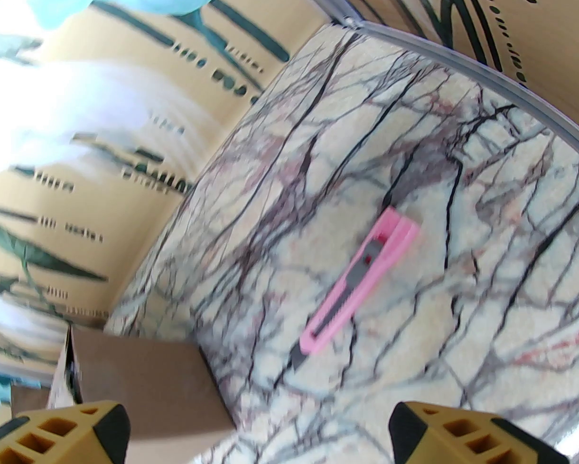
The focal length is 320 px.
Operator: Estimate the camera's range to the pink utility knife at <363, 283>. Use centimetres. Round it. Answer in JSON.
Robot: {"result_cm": 25}
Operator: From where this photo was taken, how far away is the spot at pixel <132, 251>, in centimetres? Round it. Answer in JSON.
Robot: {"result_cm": 57}
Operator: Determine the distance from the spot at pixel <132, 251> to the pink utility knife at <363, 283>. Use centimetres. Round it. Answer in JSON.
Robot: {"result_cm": 49}
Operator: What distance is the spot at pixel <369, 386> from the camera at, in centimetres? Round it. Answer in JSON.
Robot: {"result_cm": 22}
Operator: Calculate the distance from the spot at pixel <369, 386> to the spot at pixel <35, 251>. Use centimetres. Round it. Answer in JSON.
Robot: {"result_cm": 61}
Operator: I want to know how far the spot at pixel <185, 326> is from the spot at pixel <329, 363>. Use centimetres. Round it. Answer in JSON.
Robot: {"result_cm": 23}
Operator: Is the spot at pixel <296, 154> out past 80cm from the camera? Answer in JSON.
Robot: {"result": false}
